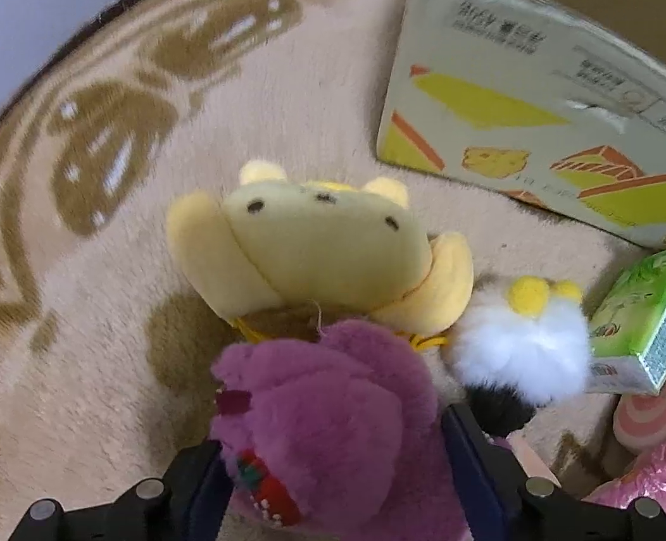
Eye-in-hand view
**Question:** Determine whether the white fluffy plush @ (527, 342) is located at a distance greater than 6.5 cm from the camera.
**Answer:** yes

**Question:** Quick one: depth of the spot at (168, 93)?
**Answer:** approximately 20.2 cm

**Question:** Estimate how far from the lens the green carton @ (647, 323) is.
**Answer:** approximately 11.7 cm

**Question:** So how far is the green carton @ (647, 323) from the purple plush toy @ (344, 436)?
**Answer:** approximately 12.7 cm

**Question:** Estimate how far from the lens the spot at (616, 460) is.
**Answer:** approximately 14.5 cm

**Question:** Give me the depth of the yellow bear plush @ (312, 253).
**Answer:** approximately 12.4 cm

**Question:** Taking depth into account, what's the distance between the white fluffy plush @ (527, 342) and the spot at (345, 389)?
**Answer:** approximately 7.6 cm

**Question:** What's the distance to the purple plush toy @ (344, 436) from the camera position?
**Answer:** approximately 8.9 cm

